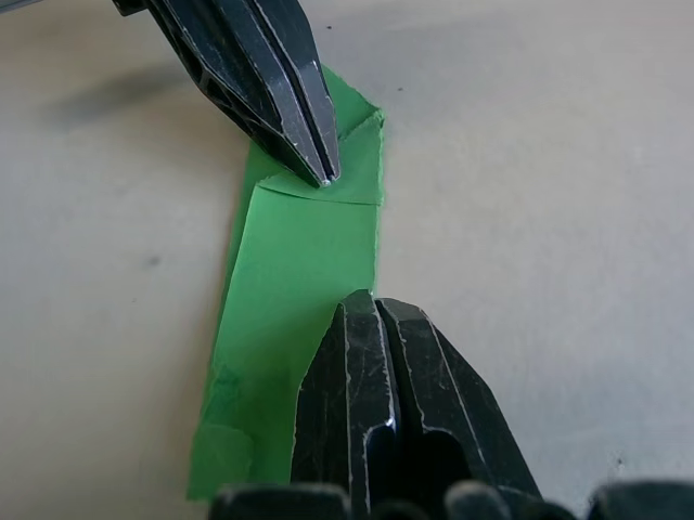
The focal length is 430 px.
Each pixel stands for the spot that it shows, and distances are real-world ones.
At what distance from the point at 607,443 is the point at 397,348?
2.07 inches

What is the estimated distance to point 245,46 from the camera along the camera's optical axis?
0.345 ft

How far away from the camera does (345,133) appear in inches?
5.07

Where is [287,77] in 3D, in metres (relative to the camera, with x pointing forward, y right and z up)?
(0.109, -0.015, 0.046)

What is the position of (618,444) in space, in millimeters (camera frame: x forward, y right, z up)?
(86, 56, -39)

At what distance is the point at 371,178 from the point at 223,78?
0.153ft

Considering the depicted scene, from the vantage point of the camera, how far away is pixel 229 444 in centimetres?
8.4

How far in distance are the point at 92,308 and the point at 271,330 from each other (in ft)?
0.156

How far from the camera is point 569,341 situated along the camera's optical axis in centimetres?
9.6

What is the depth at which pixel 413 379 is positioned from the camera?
65 millimetres

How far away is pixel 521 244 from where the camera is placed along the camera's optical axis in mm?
108

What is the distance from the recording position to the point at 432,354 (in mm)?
70

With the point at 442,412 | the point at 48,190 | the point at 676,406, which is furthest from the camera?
the point at 48,190

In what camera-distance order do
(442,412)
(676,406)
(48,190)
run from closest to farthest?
(442,412) < (676,406) < (48,190)

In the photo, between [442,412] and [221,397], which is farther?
[221,397]

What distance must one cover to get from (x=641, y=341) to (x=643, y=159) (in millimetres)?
55

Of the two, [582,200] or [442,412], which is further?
[582,200]

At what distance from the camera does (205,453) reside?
85mm

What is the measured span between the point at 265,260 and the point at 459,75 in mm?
85

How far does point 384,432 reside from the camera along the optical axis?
5.8cm

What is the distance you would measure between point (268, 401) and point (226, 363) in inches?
0.55

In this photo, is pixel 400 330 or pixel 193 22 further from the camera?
pixel 193 22

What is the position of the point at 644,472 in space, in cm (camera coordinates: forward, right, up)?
(8.3, 5.9, -4.3)
